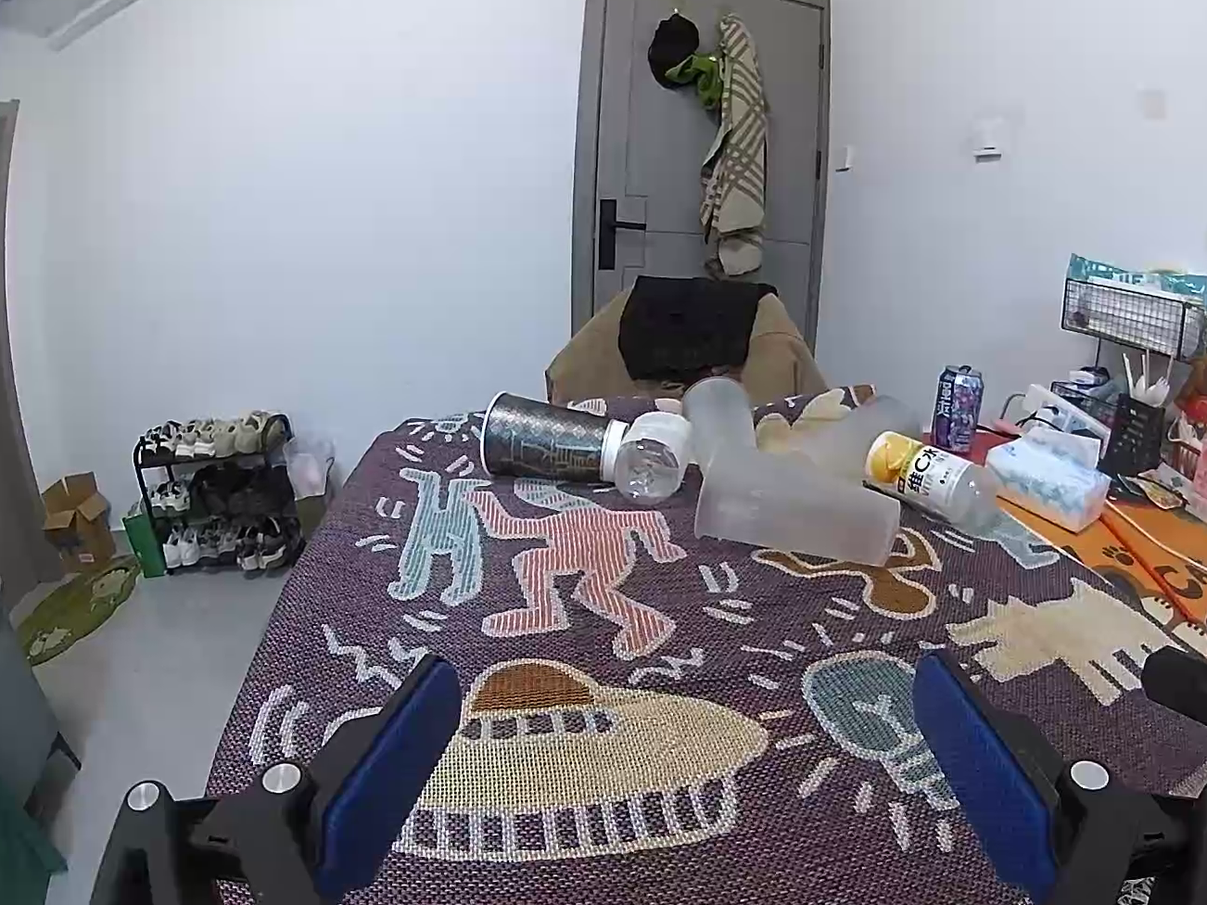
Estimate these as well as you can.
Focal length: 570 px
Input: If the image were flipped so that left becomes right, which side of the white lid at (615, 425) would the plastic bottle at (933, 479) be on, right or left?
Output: left
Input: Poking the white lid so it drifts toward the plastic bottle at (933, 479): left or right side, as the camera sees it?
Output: left
